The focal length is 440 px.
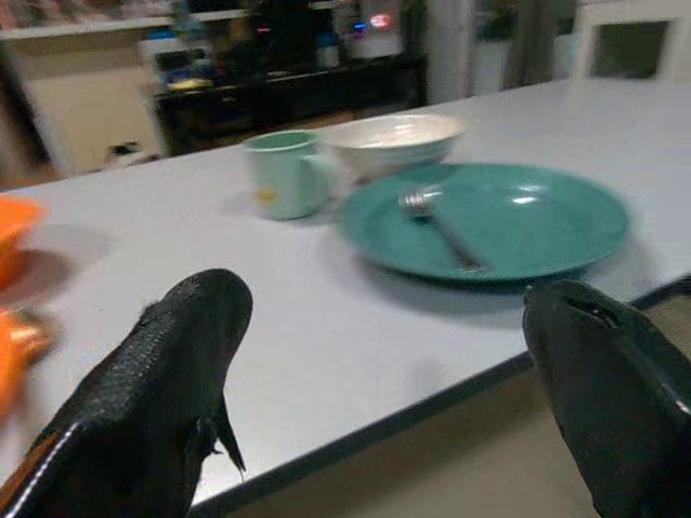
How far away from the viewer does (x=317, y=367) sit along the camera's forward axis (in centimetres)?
26.6

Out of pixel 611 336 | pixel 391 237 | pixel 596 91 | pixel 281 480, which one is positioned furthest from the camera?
pixel 596 91

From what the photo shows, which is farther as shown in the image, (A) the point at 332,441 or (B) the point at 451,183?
(B) the point at 451,183

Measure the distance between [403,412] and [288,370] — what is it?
2.90 inches

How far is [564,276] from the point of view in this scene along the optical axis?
0.994 feet

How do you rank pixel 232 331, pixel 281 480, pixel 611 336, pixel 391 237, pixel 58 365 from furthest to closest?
pixel 391 237 > pixel 58 365 > pixel 281 480 > pixel 232 331 > pixel 611 336

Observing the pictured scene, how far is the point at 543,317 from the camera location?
90mm

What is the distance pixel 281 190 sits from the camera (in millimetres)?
449

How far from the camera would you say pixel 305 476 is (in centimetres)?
22.2

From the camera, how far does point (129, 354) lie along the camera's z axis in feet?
0.212

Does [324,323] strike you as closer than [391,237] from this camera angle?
Yes

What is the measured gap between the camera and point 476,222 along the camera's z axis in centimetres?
39.3

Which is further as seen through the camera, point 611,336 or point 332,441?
point 332,441

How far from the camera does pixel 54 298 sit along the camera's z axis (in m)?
0.366

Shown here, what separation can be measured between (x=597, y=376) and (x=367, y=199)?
1.149 feet

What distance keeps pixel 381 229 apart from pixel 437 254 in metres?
0.057

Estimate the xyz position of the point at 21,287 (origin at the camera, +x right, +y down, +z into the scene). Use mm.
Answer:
(-290, 24, 387)

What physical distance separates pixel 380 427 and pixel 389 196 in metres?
0.247

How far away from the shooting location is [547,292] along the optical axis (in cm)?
8.9

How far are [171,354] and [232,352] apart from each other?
0.090ft

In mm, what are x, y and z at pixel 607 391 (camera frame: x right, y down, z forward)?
(41, 21, 70)

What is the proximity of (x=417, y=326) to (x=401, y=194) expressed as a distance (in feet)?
0.599

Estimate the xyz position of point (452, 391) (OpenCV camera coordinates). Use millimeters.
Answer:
(58, 73, 245)
